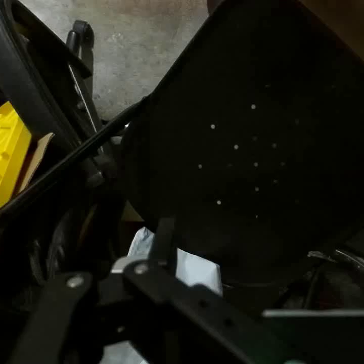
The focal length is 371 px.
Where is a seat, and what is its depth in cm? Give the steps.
Position in the image: (287, 131)
Opposite edges: (180, 236), (353, 56)
Size in pixels = √((353 − 180)² + (236 − 56)²) = 250 px
True size ≈ 39.7 cm
Depth = focal length × true size / size in pixels = 371 × 39.7 / 250 = 58.9 cm
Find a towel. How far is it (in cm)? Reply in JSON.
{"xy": [197, 270], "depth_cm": 62.3}
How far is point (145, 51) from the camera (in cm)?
139.2
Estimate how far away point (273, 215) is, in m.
0.614
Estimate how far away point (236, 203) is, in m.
0.621
